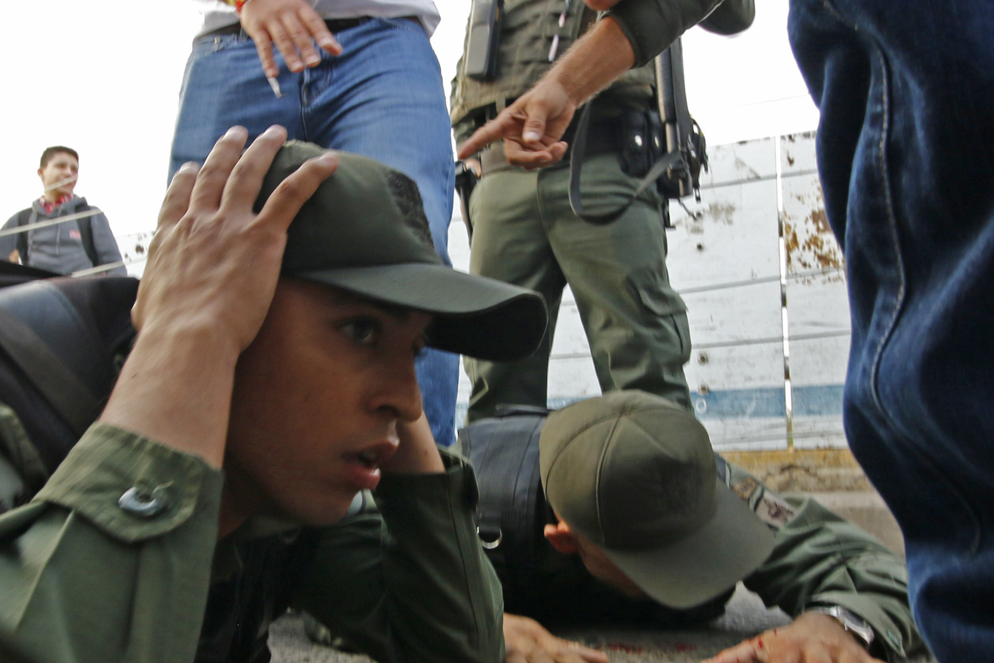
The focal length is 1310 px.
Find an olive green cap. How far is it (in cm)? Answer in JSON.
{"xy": [397, 257], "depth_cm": 112.6}
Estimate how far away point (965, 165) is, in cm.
77.0
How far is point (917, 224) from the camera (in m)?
0.80
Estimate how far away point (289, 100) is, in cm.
161.8
